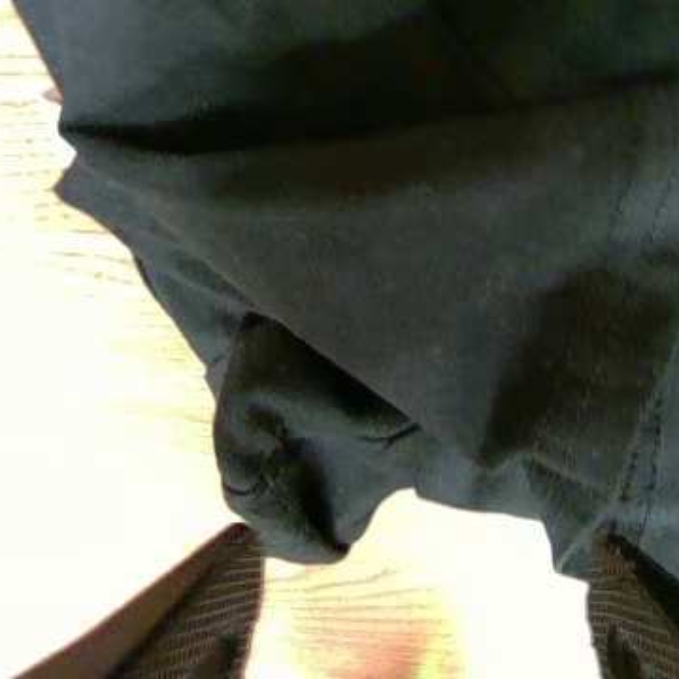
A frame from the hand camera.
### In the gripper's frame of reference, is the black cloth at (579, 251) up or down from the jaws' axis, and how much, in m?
Up by 0.030 meters.

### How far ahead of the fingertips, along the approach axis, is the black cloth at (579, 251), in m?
0.059 meters.

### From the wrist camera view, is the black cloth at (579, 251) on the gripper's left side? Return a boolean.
False

